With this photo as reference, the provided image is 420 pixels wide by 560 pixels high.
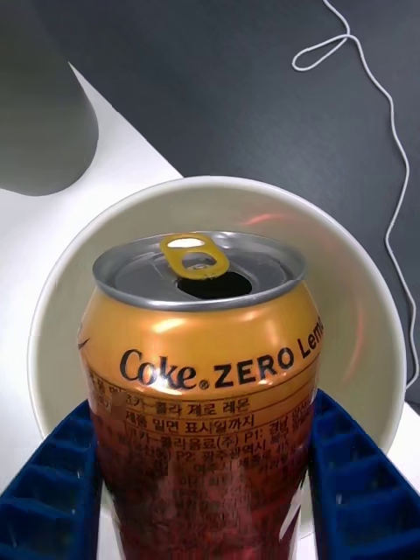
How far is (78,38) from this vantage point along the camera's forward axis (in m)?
1.207

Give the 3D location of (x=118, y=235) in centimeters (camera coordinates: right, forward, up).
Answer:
(-5.4, 21.2, 2.9)

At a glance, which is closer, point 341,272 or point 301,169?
point 341,272

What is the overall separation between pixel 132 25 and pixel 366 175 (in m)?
0.972

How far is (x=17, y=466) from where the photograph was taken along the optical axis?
1.406 ft

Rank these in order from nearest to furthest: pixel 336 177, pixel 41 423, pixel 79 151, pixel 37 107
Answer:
pixel 41 423
pixel 37 107
pixel 79 151
pixel 336 177

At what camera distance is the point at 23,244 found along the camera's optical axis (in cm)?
44.3

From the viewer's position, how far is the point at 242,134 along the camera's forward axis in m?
1.174

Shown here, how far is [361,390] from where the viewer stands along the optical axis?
0.682 feet

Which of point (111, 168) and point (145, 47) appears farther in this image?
point (145, 47)

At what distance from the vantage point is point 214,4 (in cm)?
120.7

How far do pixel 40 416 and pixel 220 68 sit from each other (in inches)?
51.29

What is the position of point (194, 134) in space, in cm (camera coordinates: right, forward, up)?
(-4.1, 118.5, 51.3)

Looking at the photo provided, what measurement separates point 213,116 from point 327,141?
15.75 inches

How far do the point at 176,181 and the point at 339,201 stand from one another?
1087 millimetres

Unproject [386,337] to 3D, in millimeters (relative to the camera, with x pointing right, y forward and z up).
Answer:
(98, 186, -30)

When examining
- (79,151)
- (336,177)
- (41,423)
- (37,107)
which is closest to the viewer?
(41,423)

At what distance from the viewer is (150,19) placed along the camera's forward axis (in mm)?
1205

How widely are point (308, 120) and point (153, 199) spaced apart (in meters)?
1.163

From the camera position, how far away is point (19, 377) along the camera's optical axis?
43.5 centimetres

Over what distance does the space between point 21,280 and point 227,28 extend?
1.215 m

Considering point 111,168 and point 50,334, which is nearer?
point 50,334

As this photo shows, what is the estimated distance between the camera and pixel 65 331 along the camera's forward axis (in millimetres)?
224
